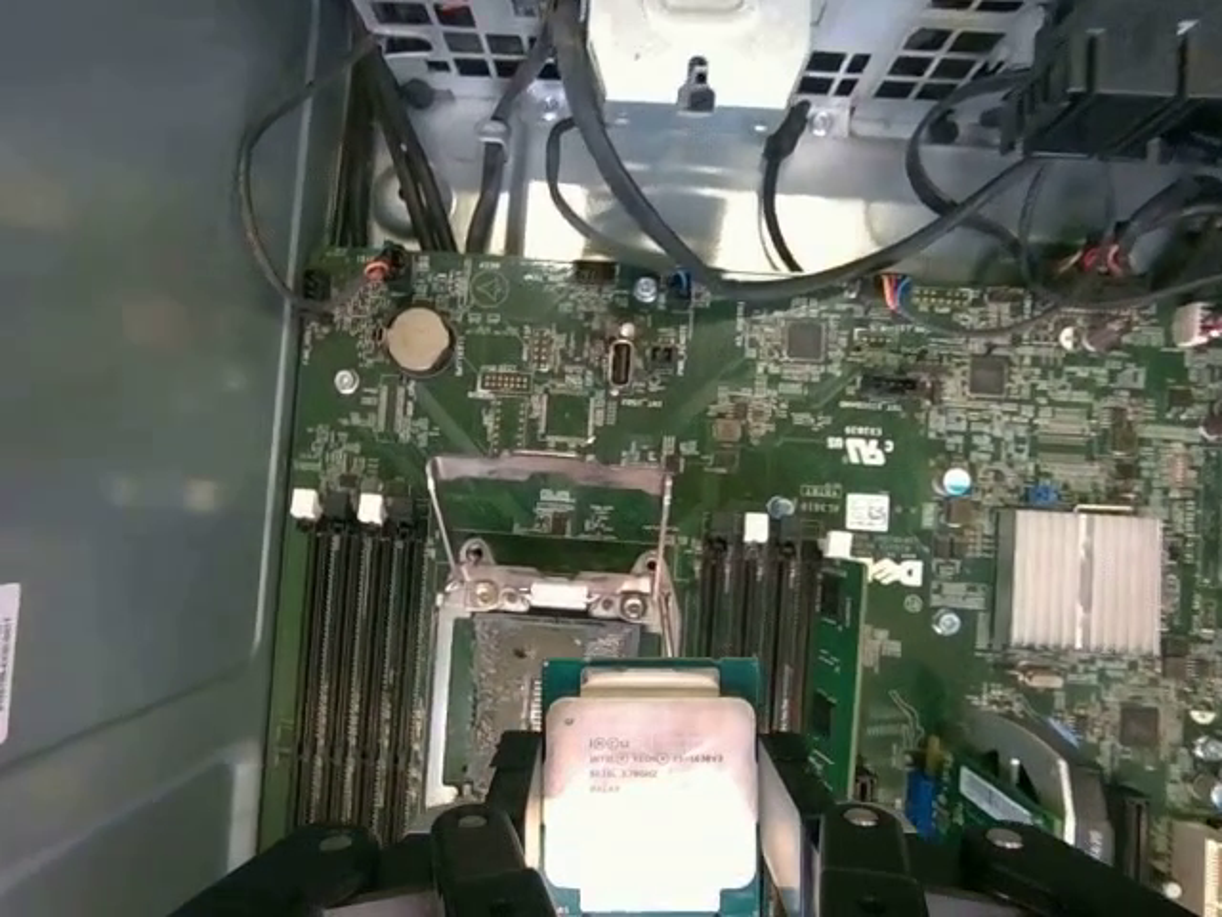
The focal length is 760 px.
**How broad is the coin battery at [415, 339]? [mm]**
I'd estimate 23 millimetres.

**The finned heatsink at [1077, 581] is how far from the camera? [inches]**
The depth is 8.8 inches.

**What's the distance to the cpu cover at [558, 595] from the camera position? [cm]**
About 22.9 centimetres from the camera.

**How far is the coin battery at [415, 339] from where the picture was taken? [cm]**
Roughly 23.9 centimetres from the viewpoint.

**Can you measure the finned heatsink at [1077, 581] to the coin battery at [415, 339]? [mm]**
Close to 214 millimetres.

